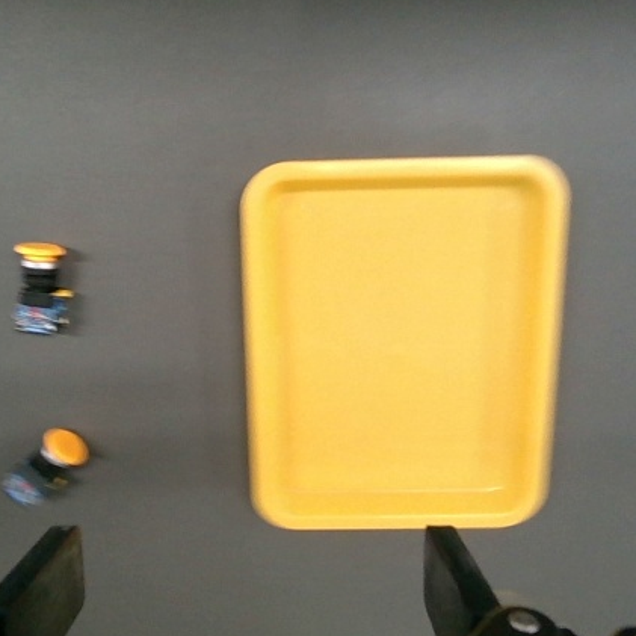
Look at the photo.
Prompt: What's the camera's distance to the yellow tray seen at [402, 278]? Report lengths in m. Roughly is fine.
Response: 0.52 m

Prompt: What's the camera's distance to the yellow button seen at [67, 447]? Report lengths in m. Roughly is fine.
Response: 0.56 m

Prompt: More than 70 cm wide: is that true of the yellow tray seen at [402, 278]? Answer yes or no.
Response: no

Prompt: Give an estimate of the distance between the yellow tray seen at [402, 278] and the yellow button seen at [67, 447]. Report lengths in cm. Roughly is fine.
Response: 35 cm

